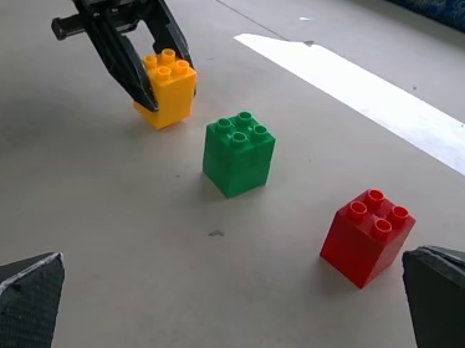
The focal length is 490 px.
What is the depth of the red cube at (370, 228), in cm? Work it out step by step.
Real size ≈ 4.7 cm
Opposite edges: (337, 270), (392, 202)
Apparent size = √((392 − 337)² + (270 − 202)²) = 87 px
Depth = focal length × real size ÷ apparent size = 490 × 4.7 ÷ 87 = 26.5 cm
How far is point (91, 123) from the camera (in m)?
0.35
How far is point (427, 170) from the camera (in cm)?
34.4
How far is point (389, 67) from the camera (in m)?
0.45
